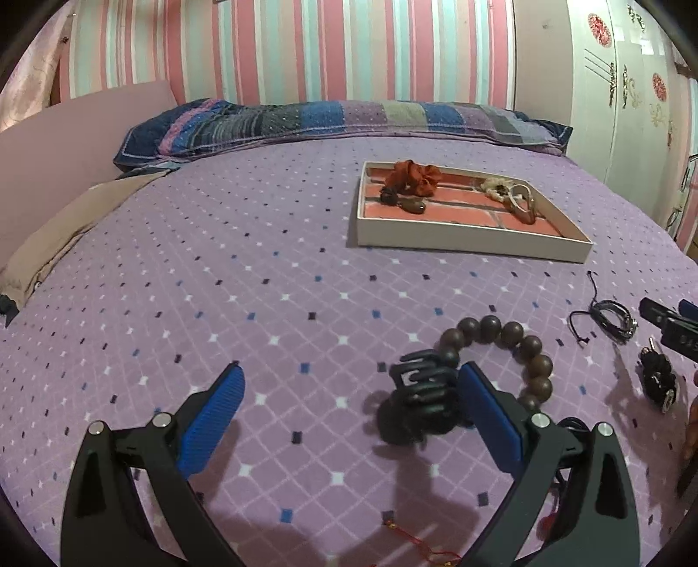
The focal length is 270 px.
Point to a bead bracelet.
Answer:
[506, 349]

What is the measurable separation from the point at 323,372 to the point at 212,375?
0.08 meters

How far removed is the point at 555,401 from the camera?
0.14 metres

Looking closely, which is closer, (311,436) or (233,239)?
(311,436)

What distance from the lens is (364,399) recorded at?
0.16 meters

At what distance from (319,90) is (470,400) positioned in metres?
1.72

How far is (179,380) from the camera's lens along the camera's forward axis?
0.538 ft

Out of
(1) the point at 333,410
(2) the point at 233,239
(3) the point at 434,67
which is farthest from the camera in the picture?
(3) the point at 434,67

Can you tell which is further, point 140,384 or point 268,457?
point 140,384

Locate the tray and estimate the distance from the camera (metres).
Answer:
(471, 240), 0.278 metres

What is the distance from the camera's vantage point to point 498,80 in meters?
1.16

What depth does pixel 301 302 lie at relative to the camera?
23.3cm

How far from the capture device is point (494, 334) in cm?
18.3

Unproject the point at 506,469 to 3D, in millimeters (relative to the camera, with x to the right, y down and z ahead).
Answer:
(48, 56, 58)

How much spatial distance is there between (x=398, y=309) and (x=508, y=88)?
1927 mm

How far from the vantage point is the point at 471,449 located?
125 millimetres

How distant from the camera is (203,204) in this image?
45.4cm

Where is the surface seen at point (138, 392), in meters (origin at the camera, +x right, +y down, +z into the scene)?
(-0.165, 0.084, 0.150)

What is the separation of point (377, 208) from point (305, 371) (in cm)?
26.8
